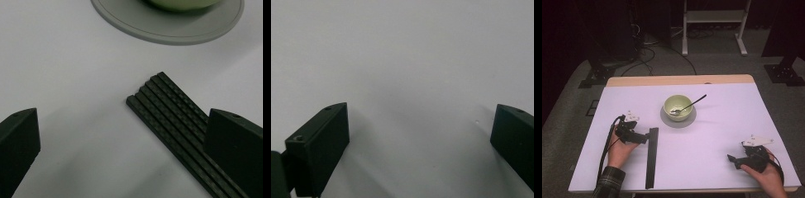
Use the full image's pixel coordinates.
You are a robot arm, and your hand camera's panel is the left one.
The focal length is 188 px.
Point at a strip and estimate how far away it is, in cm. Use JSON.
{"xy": [176, 125], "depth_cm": 12.4}
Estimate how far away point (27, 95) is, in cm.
13.7
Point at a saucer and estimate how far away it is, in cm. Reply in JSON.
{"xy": [168, 33], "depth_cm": 16.4}
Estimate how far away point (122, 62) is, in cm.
15.3
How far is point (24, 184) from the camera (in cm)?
11.0
